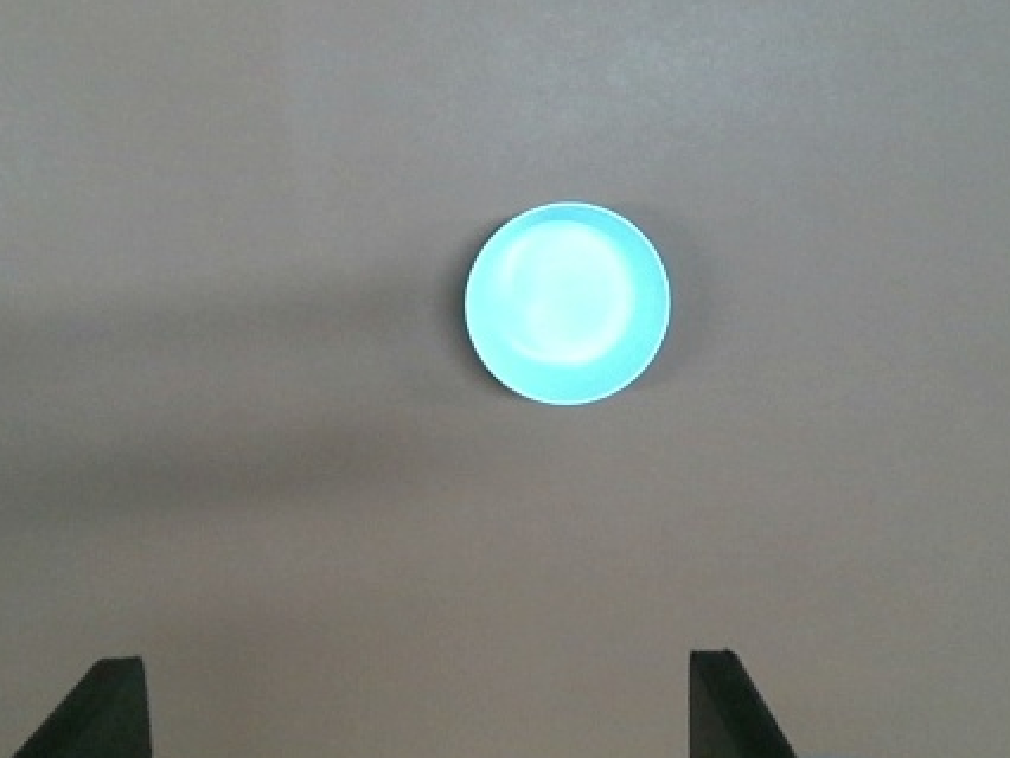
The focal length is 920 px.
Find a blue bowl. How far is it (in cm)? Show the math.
Pixel: (570, 304)
Endpoints: (463, 303), (672, 303)
Size in the image = 672 - 463 = 209 px
Physical size ≈ 12.5 cm
Distance = focal length × physical size / size in the image = 920 × 12.5 / 209 = 55.0 cm
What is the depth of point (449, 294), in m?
0.579
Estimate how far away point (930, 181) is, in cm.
56.5
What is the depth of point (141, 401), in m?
0.592
